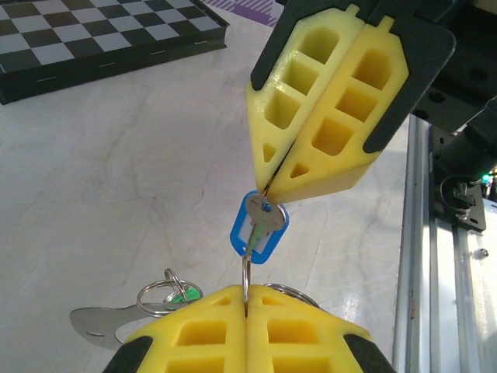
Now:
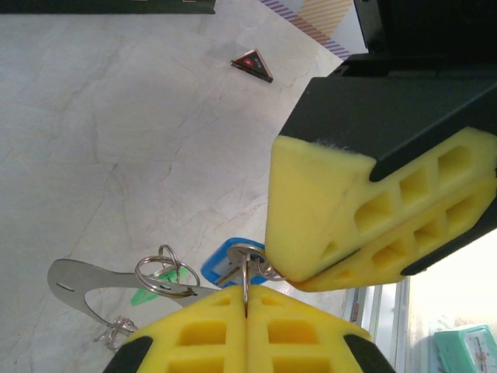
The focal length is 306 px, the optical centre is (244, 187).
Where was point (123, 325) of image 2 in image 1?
hidden
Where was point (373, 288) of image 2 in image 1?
[427, 281]
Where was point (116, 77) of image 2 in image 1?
[146, 122]
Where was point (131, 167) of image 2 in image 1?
[168, 197]
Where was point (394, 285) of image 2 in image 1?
[452, 272]
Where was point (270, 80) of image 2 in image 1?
hidden
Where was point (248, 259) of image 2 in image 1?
moved
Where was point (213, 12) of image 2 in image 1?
[225, 46]
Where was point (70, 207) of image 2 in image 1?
[120, 239]
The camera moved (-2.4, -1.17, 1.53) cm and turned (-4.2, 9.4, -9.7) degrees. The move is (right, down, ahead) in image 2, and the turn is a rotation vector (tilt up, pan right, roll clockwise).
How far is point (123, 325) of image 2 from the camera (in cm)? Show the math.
In image 1: hidden, so can't triangulate
Estimated depth ~ 23.7 cm
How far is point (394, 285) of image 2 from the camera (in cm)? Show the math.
In image 1: (452, 272)
Lens distortion: small
Corrected for the turn = (452, 272) rotated by (4.2, -9.4, 9.7) degrees = (369, 268)
Shift in x = 369 - 394 = -25 px
Pixels from centre = 369 - 244 = 125 px
Depth = (focal length * move right - pixels from centre * move ahead) / shift = (306 * (-2.4) - 125 * 1.53) / (-25) = (-734.4 - 191.25) / (-25) = -925.65 / (-25) = 37.0 cm
